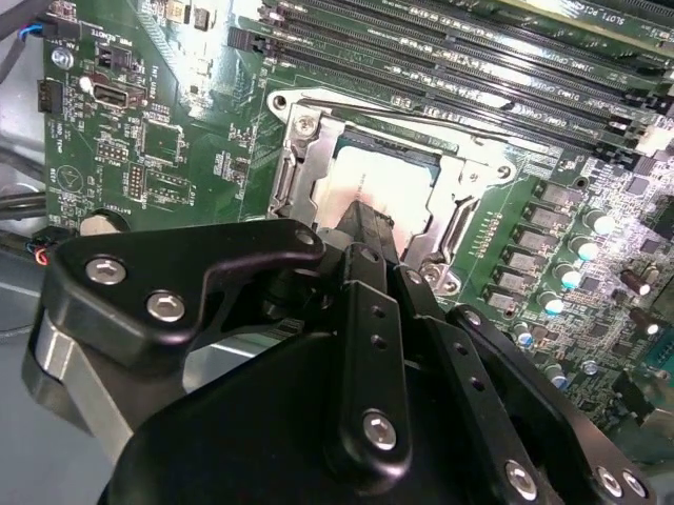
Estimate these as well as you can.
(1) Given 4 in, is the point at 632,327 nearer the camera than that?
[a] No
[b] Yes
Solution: a
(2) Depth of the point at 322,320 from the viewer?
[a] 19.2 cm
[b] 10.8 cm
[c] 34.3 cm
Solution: b
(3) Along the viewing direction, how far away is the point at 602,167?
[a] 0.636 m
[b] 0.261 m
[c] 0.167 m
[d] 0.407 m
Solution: c
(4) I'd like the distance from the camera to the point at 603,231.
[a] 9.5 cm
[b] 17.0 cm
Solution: b
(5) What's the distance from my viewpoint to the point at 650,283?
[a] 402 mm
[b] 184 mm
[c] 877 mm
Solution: b
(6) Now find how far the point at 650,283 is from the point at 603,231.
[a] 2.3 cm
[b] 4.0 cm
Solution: b
